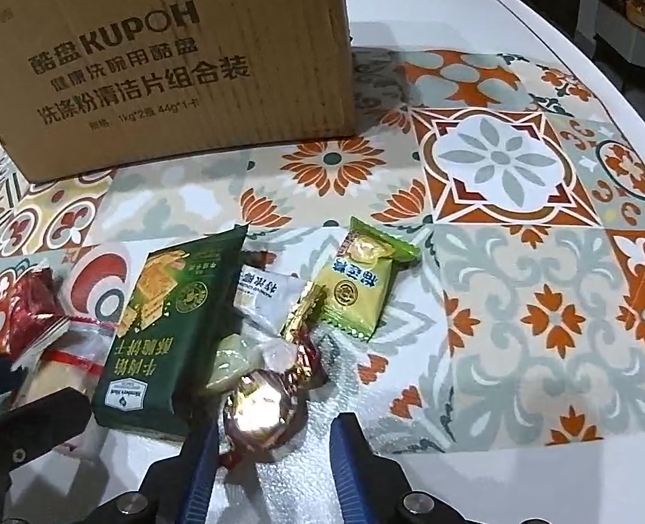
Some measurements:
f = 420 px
Say the depth of the box @ [167, 44]. Give it in centimeters. Reply in plain English. 17.3 centimeters.
Say the depth of the green cracker packet @ [170, 334]. Give it in centimeters. Reply in plain English. 13.8 centimeters.
Say the depth of the small white sachet @ [267, 293]. Give it in centimeters. Reply in plain English. 15.8 centimeters.
Say the depth of the shiny gold-and-red foil candy @ [263, 411]. Give it in centimeters. Reply in plain English. 12.7 centimeters.
Say the depth of the point at [366, 406]. Give it in centimeters. Reply in plain English. 13.6 centimeters.
